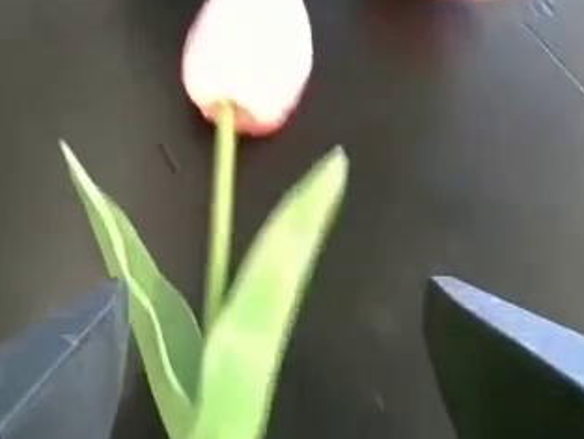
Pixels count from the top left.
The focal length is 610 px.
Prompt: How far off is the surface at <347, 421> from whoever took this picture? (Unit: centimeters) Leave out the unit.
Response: 16.1

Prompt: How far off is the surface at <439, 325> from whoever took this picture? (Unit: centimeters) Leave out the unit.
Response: 10.2

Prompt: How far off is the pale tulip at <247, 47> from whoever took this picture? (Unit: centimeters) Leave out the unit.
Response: 16.1

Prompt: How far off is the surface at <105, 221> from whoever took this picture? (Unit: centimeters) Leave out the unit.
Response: 16.0

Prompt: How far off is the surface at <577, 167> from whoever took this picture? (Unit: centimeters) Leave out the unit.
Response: 19.7

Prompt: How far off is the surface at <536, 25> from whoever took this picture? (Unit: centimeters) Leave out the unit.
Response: 21.1

